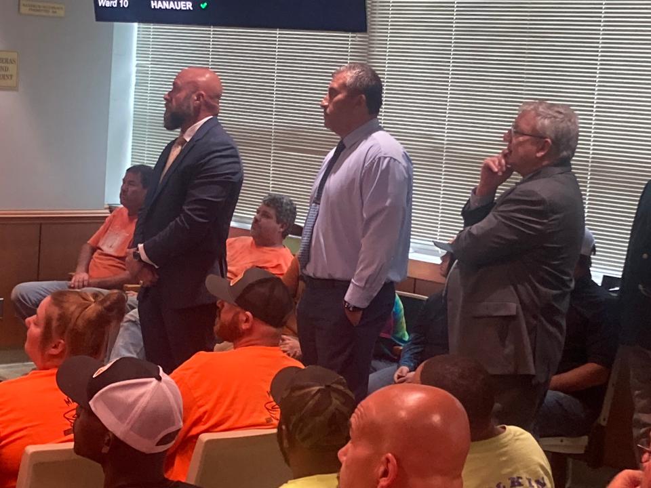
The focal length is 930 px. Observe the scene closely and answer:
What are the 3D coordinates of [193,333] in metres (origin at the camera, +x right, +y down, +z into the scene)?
(-0.51, 0.35, 3.59)

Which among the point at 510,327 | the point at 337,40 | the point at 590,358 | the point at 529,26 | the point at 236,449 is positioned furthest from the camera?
the point at 337,40

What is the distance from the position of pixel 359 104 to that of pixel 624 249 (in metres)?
1.48

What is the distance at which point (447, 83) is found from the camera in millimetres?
4500

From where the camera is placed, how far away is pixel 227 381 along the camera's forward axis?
239 centimetres

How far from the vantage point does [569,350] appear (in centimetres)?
362

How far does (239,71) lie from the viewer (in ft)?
17.9

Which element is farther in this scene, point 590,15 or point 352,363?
point 590,15

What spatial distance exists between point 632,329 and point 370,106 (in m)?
1.20

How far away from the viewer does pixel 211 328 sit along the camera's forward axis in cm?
368

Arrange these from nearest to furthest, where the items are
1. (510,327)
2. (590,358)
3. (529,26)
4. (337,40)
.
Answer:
(510,327)
(590,358)
(529,26)
(337,40)

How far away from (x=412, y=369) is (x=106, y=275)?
209cm

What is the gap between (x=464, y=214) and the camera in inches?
123

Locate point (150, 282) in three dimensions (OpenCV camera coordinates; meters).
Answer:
(-0.67, 0.15, 3.58)

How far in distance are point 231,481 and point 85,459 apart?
13.7 inches

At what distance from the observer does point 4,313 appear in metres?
5.40

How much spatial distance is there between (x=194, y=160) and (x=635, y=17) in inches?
75.7

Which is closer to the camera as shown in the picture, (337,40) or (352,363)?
(352,363)

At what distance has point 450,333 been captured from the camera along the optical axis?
9.99 ft

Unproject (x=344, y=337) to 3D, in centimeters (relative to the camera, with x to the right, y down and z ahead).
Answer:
(6, 32, 319)

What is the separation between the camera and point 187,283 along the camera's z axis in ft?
11.6

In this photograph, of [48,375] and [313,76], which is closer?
[48,375]

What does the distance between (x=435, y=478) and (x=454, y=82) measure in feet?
11.0
